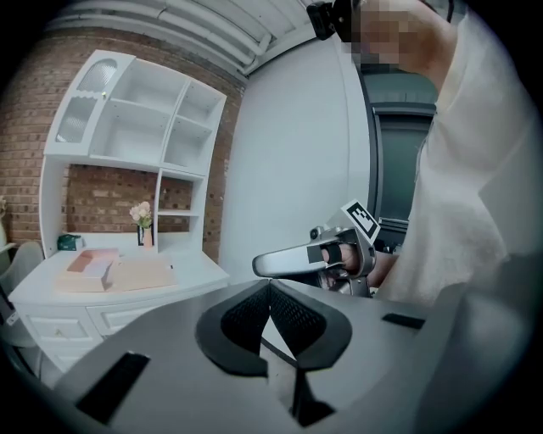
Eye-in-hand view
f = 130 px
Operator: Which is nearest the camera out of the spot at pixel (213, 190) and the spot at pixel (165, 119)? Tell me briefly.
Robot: The spot at pixel (165, 119), by the look of it.
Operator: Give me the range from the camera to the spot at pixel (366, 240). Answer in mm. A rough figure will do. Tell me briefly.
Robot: About 136 mm.
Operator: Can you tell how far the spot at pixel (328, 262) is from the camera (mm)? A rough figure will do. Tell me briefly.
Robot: It's roughly 141 mm from the lens.
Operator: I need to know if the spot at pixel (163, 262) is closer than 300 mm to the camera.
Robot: No
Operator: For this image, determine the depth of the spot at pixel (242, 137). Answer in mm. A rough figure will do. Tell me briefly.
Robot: Depth: 1072 mm.
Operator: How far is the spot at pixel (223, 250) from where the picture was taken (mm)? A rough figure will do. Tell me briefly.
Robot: Maybe 1197 mm.
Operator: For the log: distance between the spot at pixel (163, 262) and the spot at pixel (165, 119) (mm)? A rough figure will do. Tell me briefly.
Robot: Somewhere around 843 mm.
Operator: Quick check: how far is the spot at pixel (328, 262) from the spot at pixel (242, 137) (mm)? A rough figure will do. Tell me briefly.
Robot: About 1269 mm.
